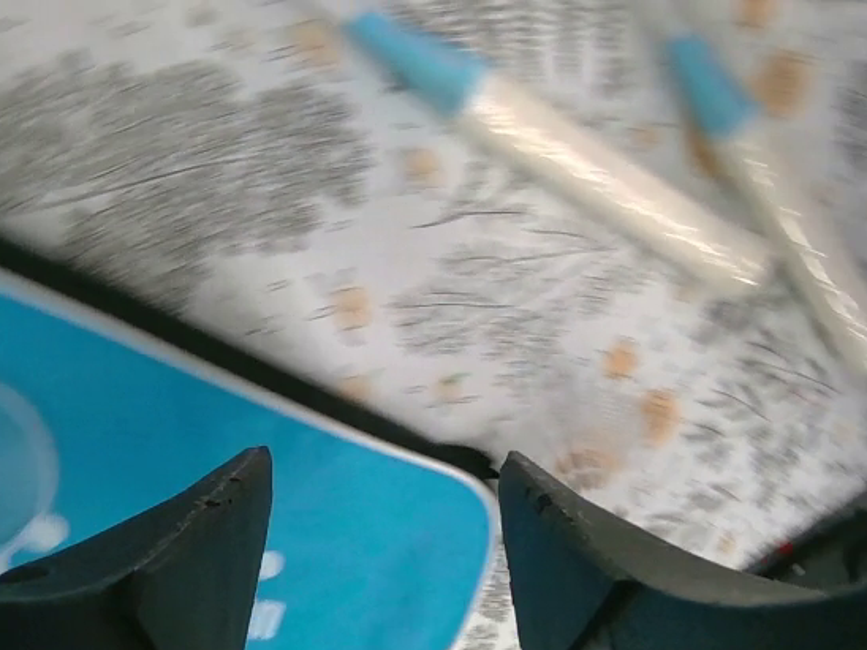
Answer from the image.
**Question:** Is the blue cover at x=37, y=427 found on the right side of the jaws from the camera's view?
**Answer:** no

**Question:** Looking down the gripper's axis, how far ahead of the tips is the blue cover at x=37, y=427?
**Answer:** 35 millimeters

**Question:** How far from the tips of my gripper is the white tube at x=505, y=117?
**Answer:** 151 millimeters

